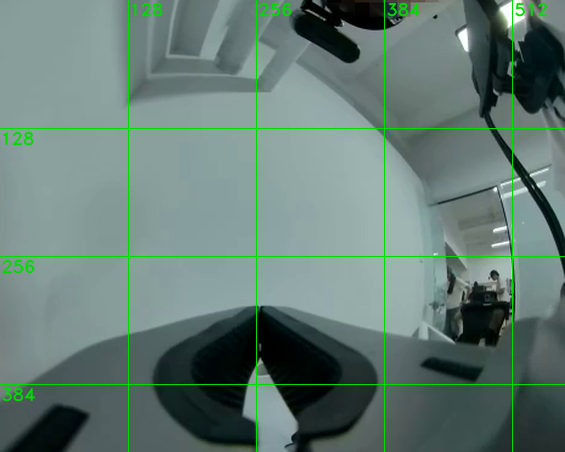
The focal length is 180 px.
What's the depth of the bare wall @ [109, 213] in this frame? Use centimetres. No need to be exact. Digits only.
37

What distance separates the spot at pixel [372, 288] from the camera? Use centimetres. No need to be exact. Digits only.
93

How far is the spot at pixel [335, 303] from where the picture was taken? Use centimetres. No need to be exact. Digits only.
77

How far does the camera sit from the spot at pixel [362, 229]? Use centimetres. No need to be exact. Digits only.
94

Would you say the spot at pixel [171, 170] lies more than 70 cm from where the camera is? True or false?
false

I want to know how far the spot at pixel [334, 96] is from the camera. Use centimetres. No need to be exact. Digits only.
106

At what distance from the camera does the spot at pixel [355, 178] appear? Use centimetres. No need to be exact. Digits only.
98

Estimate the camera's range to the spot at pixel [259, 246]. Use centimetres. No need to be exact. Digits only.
60

